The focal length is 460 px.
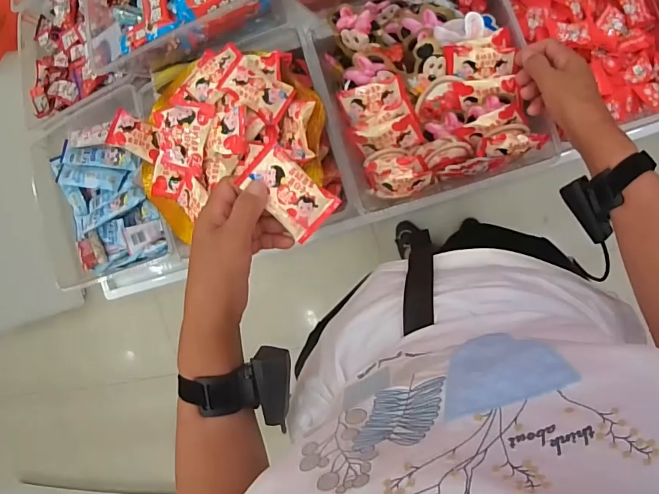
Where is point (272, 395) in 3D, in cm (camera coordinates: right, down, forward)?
(-5.2, 13.3, 39.7)

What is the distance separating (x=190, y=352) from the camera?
375 mm

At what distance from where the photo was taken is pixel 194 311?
0.38 m

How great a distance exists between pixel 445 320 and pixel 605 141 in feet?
0.73

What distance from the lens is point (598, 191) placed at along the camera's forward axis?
0.38m

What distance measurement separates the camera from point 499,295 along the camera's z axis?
0.36 m

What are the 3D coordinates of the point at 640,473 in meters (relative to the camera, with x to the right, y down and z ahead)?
(0.120, 0.094, 0.136)

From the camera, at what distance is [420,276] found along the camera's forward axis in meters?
0.40

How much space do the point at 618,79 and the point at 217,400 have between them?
63.9cm

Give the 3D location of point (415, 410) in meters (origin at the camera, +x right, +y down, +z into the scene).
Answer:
(0.044, 0.087, 0.232)

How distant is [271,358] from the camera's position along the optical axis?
1.295 feet

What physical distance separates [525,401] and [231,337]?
10.46 inches

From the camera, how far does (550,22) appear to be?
51.3 cm

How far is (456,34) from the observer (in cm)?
50.0

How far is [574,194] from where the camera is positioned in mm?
420
